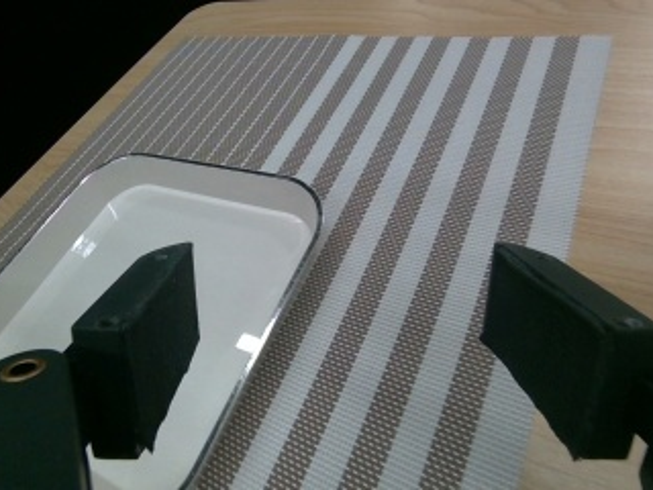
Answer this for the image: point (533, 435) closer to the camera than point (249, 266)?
yes

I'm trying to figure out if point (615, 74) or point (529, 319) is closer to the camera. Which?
point (529, 319)

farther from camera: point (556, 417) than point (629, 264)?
no

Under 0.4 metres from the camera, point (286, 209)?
yes

